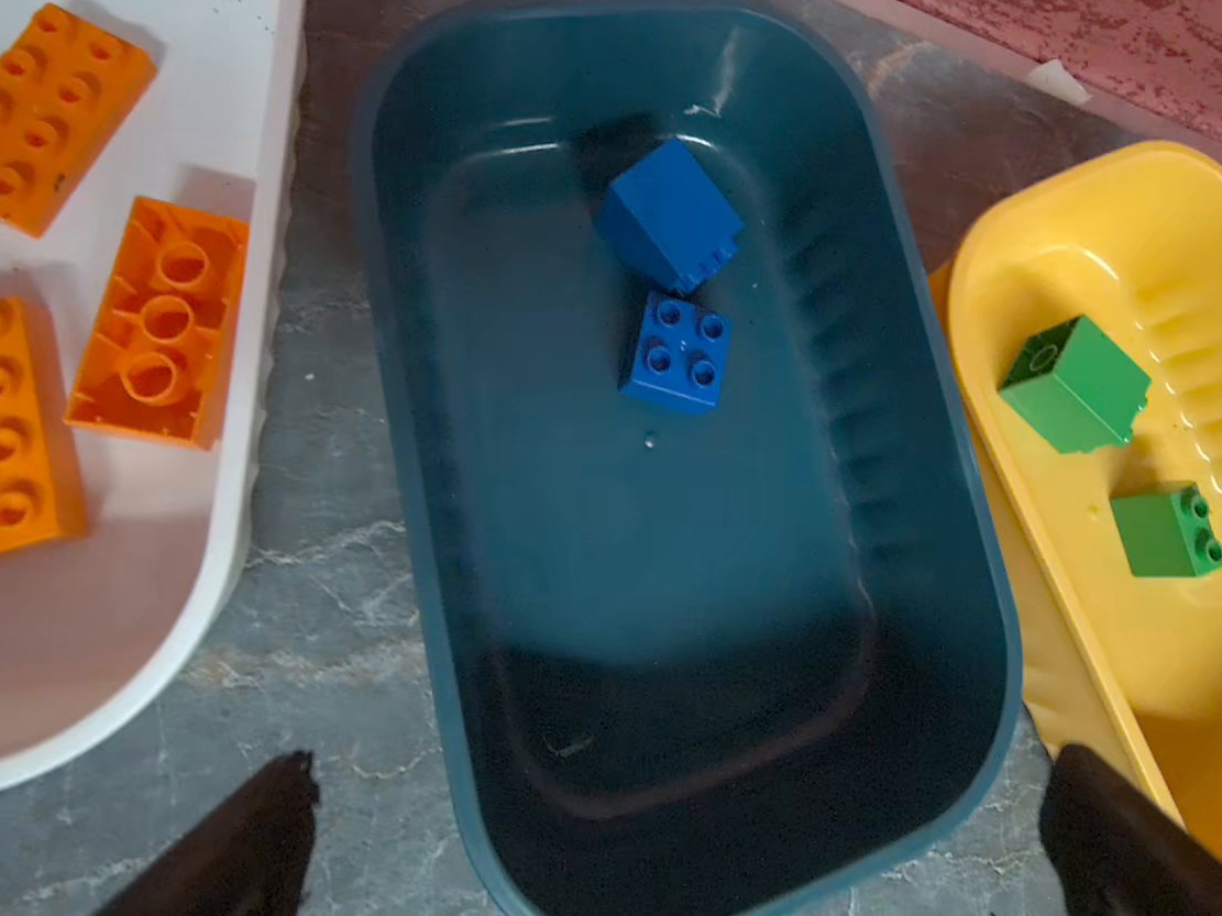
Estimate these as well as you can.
### If the image were wrongly displayed as its mirror image, which way would one look from the orange oblong brick near (x=23, y=138) to find the blue square brick near (x=676, y=362), left or right?
Left.

### Suppose I flip the picture like a mirror. Where does the blue square brick near (x=676, y=362) land relative to the green brick near (x=1079, y=389): left or right?
Right.

### Taking x as the pixel column, increasing rightward, which object would argmin over x return: the orange oblong brick near (x=23, y=138) or the green brick near (x=1079, y=389)?
The orange oblong brick.

